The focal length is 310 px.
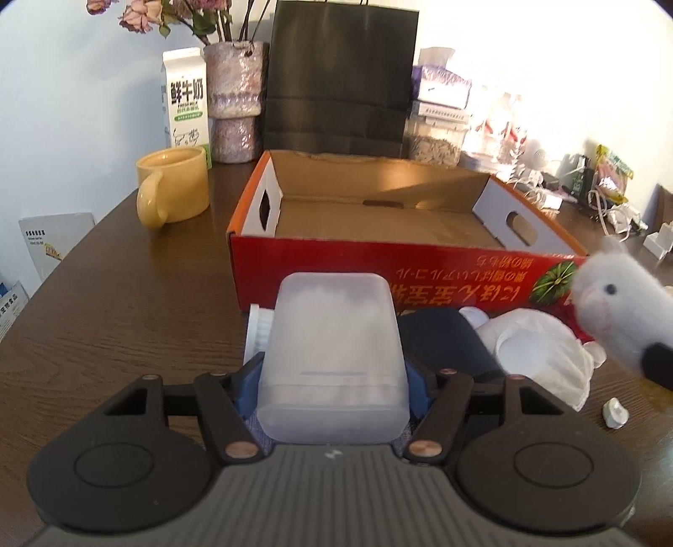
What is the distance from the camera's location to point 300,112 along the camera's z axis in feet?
1.66

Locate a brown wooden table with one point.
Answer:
(125, 294)

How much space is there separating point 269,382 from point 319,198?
1.128 ft

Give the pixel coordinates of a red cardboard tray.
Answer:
(378, 269)

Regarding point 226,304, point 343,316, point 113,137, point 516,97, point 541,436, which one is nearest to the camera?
point 541,436

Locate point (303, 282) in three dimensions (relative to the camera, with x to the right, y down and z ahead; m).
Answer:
(-0.015, 0.001, 0.153)

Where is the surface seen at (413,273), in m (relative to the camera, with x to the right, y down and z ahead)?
(0.058, -0.006, 0.226)

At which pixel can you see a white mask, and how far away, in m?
[542, 358], 0.185 m

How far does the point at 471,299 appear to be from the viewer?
250 millimetres

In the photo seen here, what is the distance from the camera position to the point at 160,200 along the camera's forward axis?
323mm

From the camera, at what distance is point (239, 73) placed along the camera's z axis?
443 mm

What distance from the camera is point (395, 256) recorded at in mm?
215

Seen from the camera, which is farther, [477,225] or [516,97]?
[516,97]

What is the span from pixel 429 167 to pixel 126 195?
2.435 feet

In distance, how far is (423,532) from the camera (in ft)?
0.12

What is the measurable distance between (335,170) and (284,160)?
67 millimetres

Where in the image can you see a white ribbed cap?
(258,332)

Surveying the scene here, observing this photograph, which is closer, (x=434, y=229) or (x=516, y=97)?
(x=434, y=229)

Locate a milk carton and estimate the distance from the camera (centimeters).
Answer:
(184, 105), 42.7 centimeters

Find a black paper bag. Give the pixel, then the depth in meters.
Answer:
(340,75), 0.468 meters

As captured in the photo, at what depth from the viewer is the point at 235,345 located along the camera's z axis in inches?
8.57

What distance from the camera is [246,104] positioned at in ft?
1.59

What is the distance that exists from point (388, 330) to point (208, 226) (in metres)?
0.29
